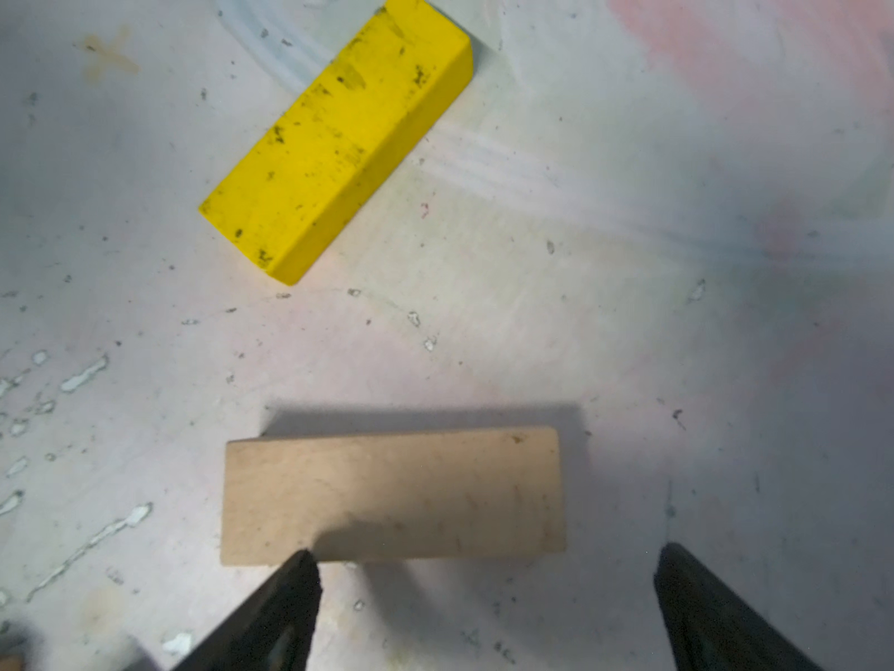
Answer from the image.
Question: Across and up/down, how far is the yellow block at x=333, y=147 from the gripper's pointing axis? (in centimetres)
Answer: left 4.4 centimetres, then up 8.7 centimetres

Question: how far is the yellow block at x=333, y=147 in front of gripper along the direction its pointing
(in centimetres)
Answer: 6.4 centimetres

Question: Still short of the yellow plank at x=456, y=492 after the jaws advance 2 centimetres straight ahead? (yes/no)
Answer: no

